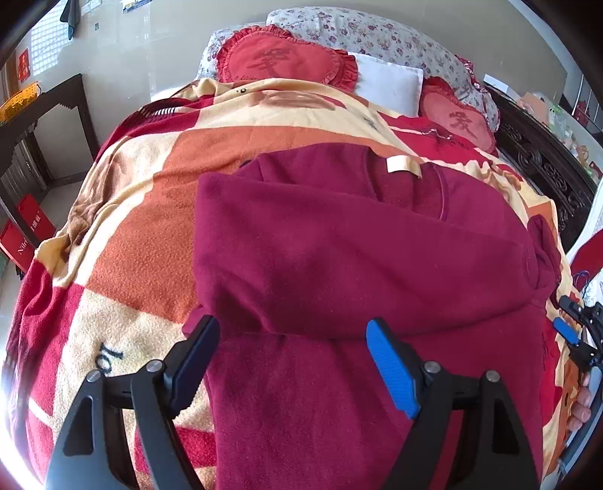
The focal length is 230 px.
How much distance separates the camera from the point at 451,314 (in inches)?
6.25

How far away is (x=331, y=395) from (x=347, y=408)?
0.016 meters

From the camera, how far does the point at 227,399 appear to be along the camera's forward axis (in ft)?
0.398

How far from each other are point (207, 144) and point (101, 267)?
17.7 cm

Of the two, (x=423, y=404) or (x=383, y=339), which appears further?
(x=383, y=339)

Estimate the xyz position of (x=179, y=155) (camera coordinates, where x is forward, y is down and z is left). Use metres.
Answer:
(0.226, -0.118, 0.129)

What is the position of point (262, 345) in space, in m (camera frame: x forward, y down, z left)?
(0.147, 0.059, 0.020)

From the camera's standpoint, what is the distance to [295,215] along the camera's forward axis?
0.181 m

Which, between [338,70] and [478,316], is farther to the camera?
[338,70]

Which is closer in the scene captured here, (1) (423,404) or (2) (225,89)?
(1) (423,404)

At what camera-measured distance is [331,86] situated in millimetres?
373

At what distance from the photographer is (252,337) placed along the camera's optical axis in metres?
0.149

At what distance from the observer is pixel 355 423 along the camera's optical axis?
12.1cm

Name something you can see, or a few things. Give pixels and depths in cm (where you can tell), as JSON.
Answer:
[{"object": "pale neck label", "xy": [401, 166], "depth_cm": 21.1}, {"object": "red heart-shaped cushion", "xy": [286, 60], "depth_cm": 48.2}, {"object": "checked fleece blanket", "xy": [143, 234], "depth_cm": 17.7}, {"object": "floral pillow", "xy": [377, 29]}, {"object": "dark wooden table", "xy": [38, 109]}, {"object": "white pillow", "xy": [388, 85], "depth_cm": 52.3}]

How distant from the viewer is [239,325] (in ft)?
0.457

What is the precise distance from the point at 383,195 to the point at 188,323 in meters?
0.206

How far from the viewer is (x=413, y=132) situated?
0.344 meters

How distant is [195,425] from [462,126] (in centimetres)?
101.3
